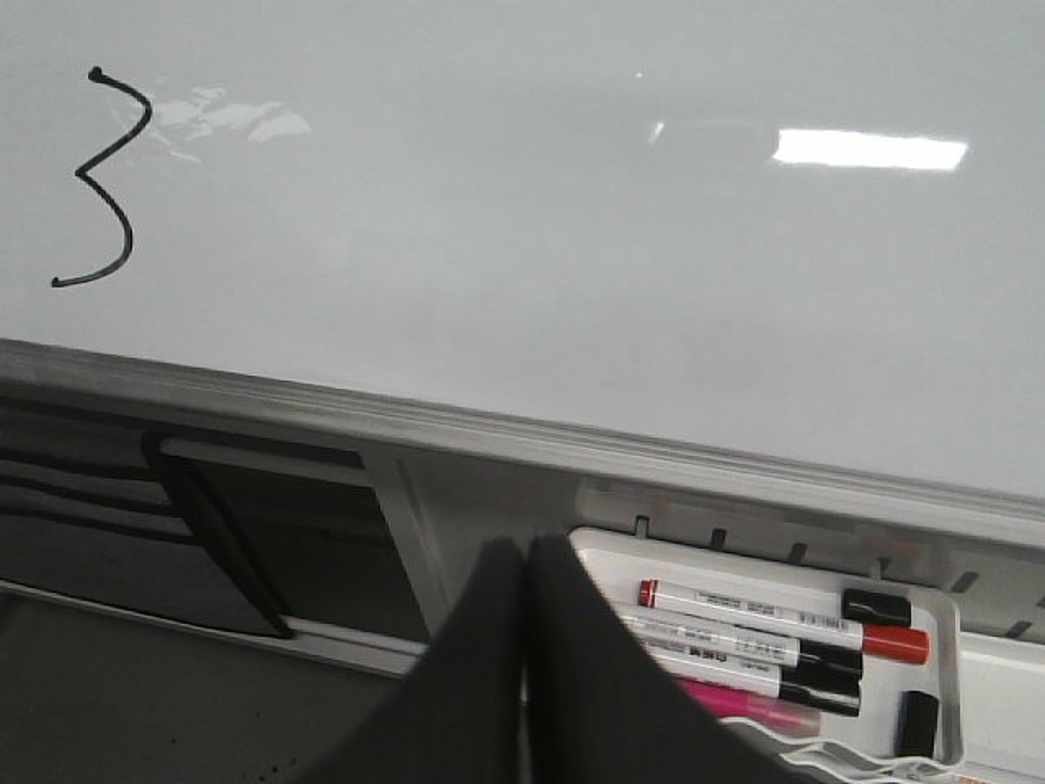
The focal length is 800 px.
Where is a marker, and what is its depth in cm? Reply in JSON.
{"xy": [898, 644], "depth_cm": 40.3}
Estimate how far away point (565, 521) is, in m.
0.44
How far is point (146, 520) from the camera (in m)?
0.54
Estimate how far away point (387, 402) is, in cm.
33.0
